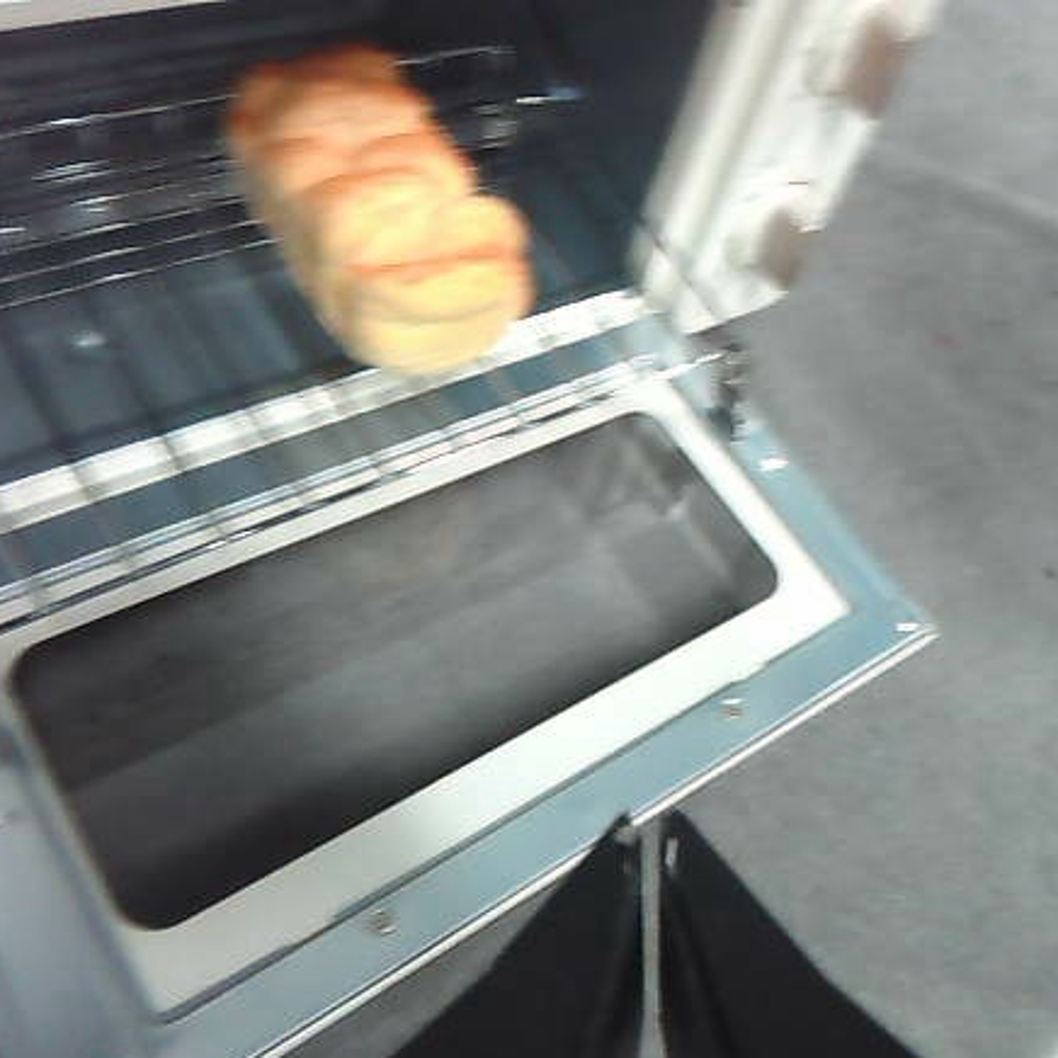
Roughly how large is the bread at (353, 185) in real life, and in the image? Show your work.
True size: about 11.2 cm
Edge pixels: (257, 66), (486, 349)
Size in pixels = sqrt((486 - 257)^2 + (349 - 66)^2) = 364 px
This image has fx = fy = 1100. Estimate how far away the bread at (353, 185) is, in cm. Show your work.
Distance = focal length * true size / size in pixels = 1100 * 11.2 / 364 = 33.8 cm
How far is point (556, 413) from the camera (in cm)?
40.2
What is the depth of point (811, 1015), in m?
0.079
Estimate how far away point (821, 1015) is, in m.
0.079
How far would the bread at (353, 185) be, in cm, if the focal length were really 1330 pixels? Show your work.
Distance = focal length * true size / size in pixels = 1330 * 11.2 / 364 = 40.9 cm
